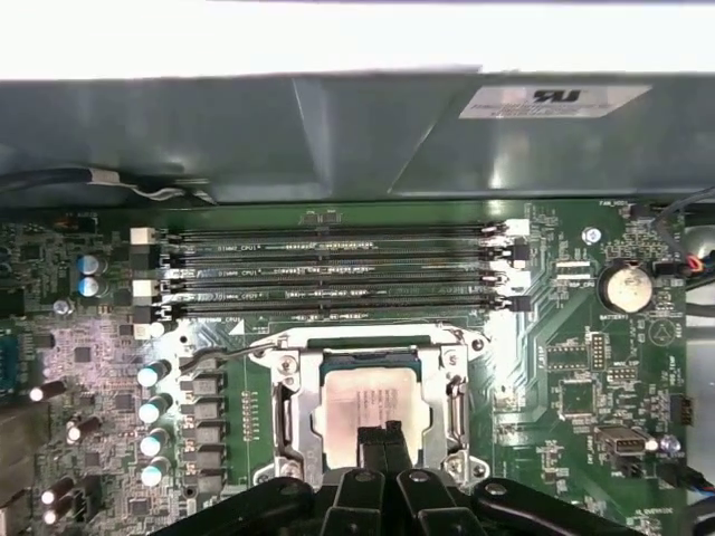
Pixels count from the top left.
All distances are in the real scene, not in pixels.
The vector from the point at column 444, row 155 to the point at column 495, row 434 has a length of 13.2 centimetres.
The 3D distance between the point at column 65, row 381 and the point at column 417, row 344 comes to 15.0 centimetres.
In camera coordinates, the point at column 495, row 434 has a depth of 19.4 centimetres.
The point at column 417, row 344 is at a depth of 18.8 centimetres.
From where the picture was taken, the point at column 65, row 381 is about 18.6 centimetres away.
